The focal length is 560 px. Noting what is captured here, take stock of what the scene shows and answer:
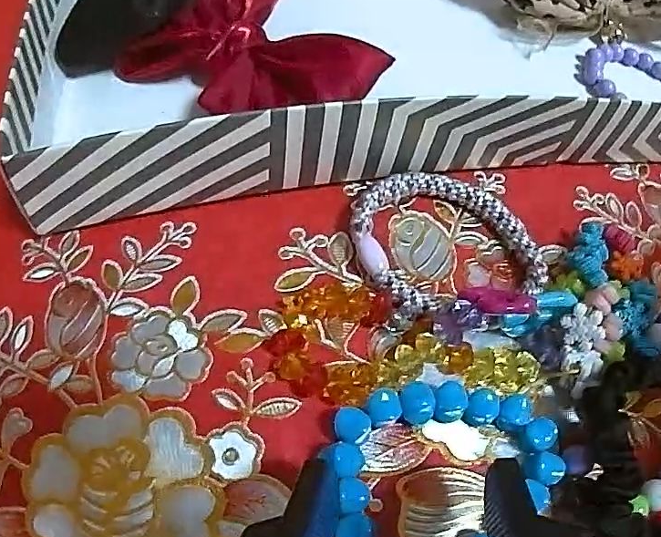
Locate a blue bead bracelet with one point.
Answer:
(441,495)

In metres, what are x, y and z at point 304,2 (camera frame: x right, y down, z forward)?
(-0.016, -0.124, 0.241)

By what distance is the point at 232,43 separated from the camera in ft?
0.617

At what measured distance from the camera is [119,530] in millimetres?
123

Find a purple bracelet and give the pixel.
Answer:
[633, 69]

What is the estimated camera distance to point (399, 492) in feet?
0.438

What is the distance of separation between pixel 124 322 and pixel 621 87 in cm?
23.7

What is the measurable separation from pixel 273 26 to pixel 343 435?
176 millimetres

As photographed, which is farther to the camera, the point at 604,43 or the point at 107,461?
the point at 604,43

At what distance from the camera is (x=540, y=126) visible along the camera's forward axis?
0.572ft

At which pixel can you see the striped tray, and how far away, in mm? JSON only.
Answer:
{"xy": [413, 149], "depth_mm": 173}

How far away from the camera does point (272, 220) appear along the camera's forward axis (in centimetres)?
17.6

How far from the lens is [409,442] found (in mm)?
141

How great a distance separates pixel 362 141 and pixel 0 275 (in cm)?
12.2

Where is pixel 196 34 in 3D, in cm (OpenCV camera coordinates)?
(-5.1, -8.7, 19.1)

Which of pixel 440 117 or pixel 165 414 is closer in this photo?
pixel 165 414

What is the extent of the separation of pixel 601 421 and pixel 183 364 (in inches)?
4.43

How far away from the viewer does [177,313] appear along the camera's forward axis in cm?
15.7

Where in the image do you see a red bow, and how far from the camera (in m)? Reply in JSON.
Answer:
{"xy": [247, 37], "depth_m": 0.190}

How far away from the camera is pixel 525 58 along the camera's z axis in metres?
0.236

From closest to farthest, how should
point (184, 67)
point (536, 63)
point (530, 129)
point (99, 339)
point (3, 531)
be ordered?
1. point (3, 531)
2. point (99, 339)
3. point (530, 129)
4. point (184, 67)
5. point (536, 63)
